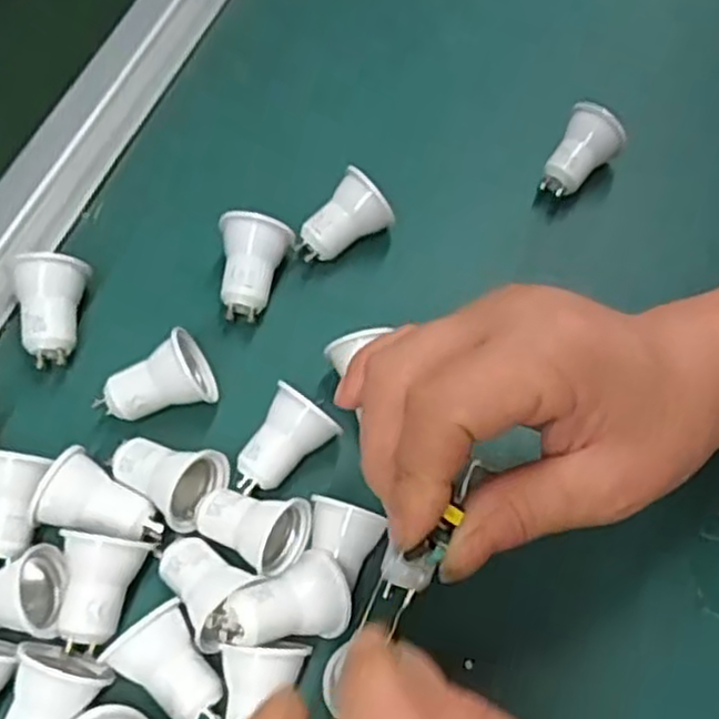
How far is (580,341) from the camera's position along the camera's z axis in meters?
0.215

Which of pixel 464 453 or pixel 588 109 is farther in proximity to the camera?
pixel 588 109

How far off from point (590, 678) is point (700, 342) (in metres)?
0.145

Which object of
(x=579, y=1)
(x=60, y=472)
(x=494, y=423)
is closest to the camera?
(x=494, y=423)

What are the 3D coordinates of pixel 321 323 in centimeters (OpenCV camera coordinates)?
(-1.7, -1.7, 39.2)

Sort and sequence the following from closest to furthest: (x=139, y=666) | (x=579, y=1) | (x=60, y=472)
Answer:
(x=139, y=666) < (x=60, y=472) < (x=579, y=1)

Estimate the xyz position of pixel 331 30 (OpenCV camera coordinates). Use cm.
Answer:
(-1.4, -18.6, 46.9)

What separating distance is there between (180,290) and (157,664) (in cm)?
17.9

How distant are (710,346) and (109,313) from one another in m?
0.267

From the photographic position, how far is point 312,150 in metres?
0.458

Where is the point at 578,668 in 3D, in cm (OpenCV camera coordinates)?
(8.9, 12.6, 29.9)

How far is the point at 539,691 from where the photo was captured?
29.4 centimetres

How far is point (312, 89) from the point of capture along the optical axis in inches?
18.29

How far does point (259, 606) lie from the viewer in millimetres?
276

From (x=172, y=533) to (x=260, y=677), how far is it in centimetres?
7.1

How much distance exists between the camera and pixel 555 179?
0.396m

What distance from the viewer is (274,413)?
32.8cm

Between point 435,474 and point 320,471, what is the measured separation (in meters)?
0.135

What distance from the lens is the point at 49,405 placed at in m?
0.362

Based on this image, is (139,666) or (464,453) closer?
(464,453)

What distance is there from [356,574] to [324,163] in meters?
0.250

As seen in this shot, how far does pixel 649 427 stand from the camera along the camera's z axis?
8.87 inches

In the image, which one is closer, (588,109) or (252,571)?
(252,571)
